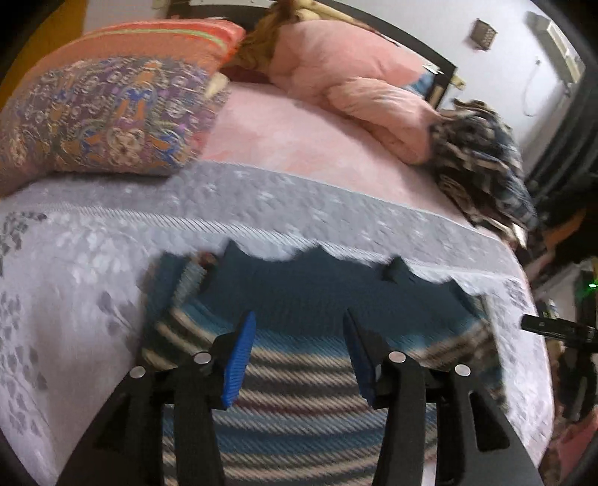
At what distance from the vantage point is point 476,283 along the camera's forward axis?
0.386 meters

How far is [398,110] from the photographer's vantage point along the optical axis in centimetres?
51.0

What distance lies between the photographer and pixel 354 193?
16.61 inches

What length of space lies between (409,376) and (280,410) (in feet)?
0.504

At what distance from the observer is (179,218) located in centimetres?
27.2

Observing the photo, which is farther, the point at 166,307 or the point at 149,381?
the point at 166,307

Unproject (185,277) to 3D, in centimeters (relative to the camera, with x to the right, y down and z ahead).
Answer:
(-11.4, 2.3, 21.2)

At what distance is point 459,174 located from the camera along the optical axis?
535 millimetres

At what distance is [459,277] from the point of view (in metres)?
0.378

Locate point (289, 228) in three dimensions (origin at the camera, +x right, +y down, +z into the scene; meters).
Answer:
(-0.013, -0.036, 0.316)

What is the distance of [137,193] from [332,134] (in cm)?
50.7

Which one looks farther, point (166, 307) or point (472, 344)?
point (472, 344)

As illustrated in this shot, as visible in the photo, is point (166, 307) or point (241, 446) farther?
point (166, 307)

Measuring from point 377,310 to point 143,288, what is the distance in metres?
0.275

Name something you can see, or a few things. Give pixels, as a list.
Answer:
- grey quilted bedspread (93, 262)

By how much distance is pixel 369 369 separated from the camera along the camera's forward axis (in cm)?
7.5

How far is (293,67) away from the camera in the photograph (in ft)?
2.031

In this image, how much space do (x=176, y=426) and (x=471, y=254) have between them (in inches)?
23.62
